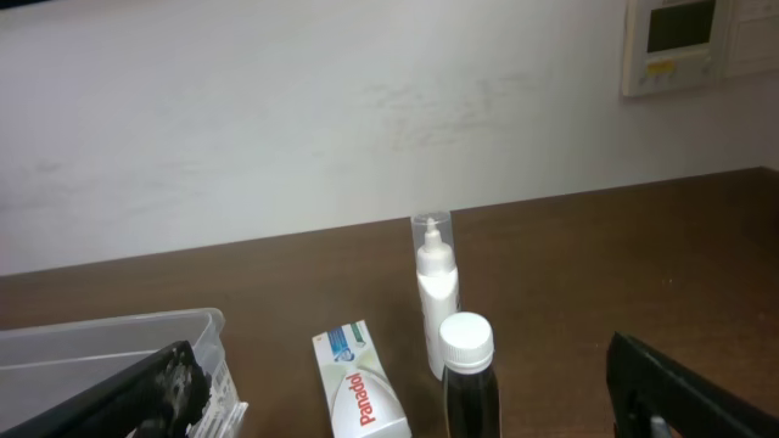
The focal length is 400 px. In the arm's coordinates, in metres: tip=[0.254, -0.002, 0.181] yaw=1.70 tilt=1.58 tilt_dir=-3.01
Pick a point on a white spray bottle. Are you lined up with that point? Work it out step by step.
White spray bottle: pixel (436, 279)
Going straight down, the gripper lands: below the image
Error right in the image ≈ 0.021 m
Error up in the image ≈ 0.176 m
Image right, in the arm's axes = (cos(yaw), sin(yaw)) = (cos(1.70), sin(1.70)) = (-0.129, 0.992)
Image up, in the arm's axes = (-sin(yaw), cos(yaw)) = (-0.992, -0.129)
Move = error right * image right + error up * image up = 0.021 * (-0.129, 0.992) + 0.176 * (-0.992, -0.129) = (-0.177, -0.002) m
Goal = tip + move = (0.254, -0.002) + (-0.177, -0.002) = (0.077, -0.004) m
Length of the move = sqrt((-0.177)^2 + (-0.002)^2) = 0.177 m
Lined up (within 0.02 m)? 0.177 >= 0.02, so no
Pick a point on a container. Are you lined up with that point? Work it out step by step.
Container: pixel (61, 358)
Going straight down, the gripper lands: below the image
Error right in the image ≈ -0.302 m
Error up in the image ≈ 0.181 m
Image right, in the arm's axes = (cos(yaw), sin(yaw)) = (cos(1.70), sin(1.70)) = (-0.129, 0.992)
Image up, in the arm's axes = (-sin(yaw), cos(yaw)) = (-0.992, -0.129)
Move = error right * image right + error up * image up = -0.302 * (-0.129, 0.992) + 0.181 * (-0.992, -0.129) = (-0.141, -0.323) m
Goal = tip + move = (0.254, -0.002) + (-0.141, -0.323) = (0.113, -0.325) m
Length of the move = sqrt((-0.141)^2 + (-0.323)^2) = 0.352 m
Lined up (within 0.02 m)? 0.352 >= 0.02, so no
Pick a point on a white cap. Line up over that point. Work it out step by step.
White cap: pixel (466, 330)
Going straight down, the gripper lands: below the image
Error right in the image ≈ 0.032 m
Error up in the image ≈ 0.105 m
Image right, in the arm's axes = (cos(yaw), sin(yaw)) = (cos(1.70), sin(1.70)) = (-0.129, 0.992)
Image up, in the arm's axes = (-sin(yaw), cos(yaw)) = (-0.992, -0.129)
Move = error right * image right + error up * image up = 0.032 * (-0.129, 0.992) + 0.105 * (-0.992, -0.129) = (-0.108, 0.018) m
Goal = tip + move = (0.254, -0.002) + (-0.108, 0.018) = (0.146, 0.016) m
Length of the move = sqrt((-0.108)^2 + 0.018^2) = 0.109 m
Lined up before the move (within 0.02 m)? 0.109 >= 0.02, so no
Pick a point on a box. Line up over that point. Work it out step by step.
Box: pixel (363, 403)
Going straight down, the gripper lands: below the image
Error right in the image ≈ -0.045 m
Error up in the image ≈ 0.139 m
Image right, in the arm's axes = (cos(yaw), sin(yaw)) = (cos(1.70), sin(1.70)) = (-0.129, 0.992)
Image up, in the arm's axes = (-sin(yaw), cos(yaw)) = (-0.992, -0.129)
Move = error right * image right + error up * image up = -0.045 * (-0.129, 0.992) + 0.139 * (-0.992, -0.129) = (-0.132, -0.063) m
Goal = tip + move = (0.254, -0.002) + (-0.132, -0.063) = (0.122, -0.065) m
Length of the move = sqrt((-0.132)^2 + (-0.063)^2) = 0.146 m
Lined up before the move (within 0.02 m)? 0.146 >= 0.02, so no
